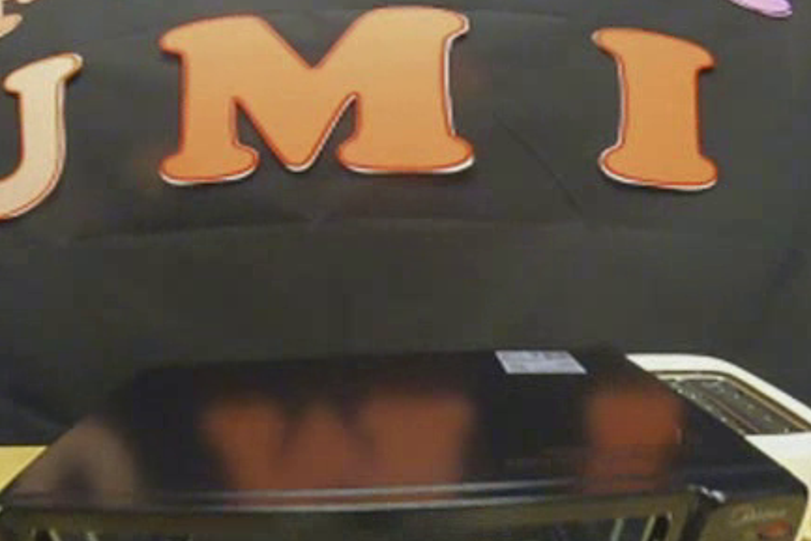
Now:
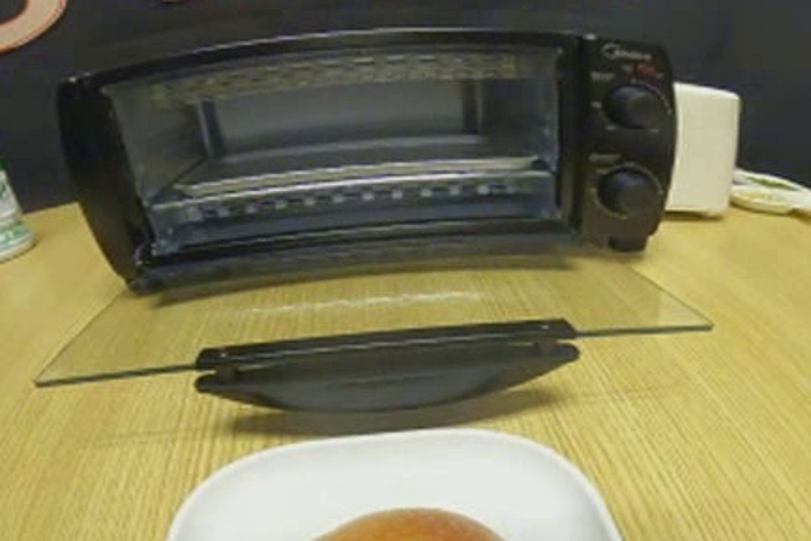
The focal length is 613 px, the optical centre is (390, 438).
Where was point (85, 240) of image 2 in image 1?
out of view
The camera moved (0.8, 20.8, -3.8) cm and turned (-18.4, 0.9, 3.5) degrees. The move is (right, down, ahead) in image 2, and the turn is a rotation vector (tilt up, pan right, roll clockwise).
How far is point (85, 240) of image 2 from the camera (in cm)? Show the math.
Match in image 1: out of view, so can't triangulate
Estimated depth ≈ 51.7 cm
